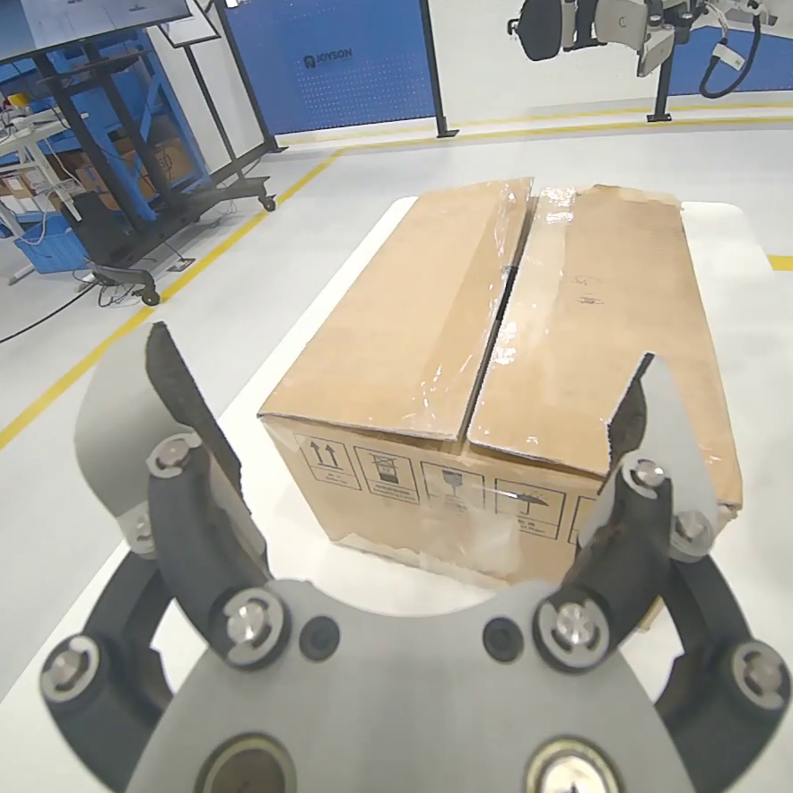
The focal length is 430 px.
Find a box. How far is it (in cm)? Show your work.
Position in the image: (440, 419)
Edge pixels: (270, 434), (710, 341)
Apparent size = √((710 - 270)² + (434 - 341)²) = 450 px
Actual size ≈ 25.8 cm
Distance = focal length · actual size / apparent size = 430 · 25.8 / 450 = 24.7 cm
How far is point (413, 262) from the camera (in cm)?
34.9
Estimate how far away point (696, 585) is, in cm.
7.3
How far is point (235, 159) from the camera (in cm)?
301.6
